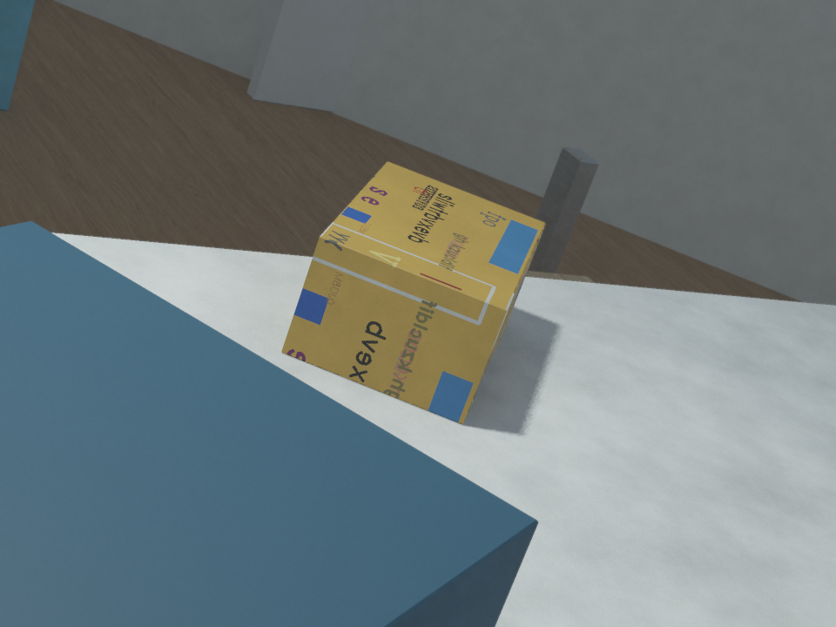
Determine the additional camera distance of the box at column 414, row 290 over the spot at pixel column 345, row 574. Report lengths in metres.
0.33m
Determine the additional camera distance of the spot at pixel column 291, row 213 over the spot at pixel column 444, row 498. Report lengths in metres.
2.70m
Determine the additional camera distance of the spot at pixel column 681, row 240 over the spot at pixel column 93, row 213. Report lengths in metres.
0.93m
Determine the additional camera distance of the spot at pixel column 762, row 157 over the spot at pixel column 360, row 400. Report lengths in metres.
2.93m
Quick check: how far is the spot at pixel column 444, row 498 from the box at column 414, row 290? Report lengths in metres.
0.28m
